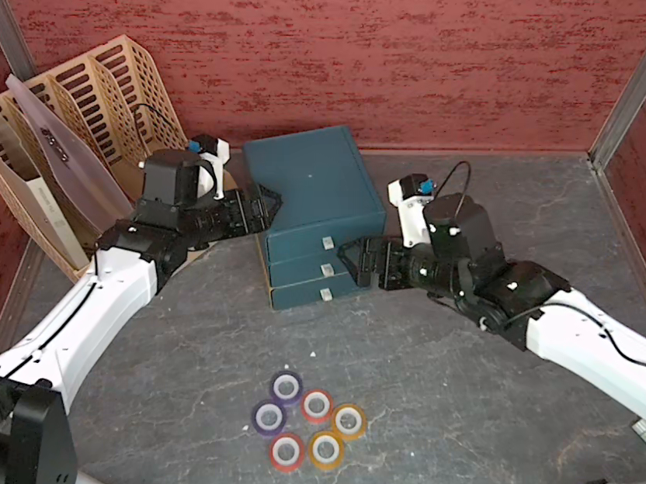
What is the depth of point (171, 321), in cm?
97.9
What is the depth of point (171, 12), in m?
1.010
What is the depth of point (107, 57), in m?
1.044
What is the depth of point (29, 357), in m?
0.464
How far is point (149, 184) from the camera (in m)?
0.647
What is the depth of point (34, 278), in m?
1.046
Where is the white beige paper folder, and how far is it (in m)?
(27, 170), 0.794 m
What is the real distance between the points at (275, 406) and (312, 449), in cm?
8.6
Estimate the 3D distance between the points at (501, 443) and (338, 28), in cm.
75.0
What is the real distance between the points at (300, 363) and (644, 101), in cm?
85.4
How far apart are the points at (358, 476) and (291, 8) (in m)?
0.776
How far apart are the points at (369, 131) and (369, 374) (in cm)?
54.3
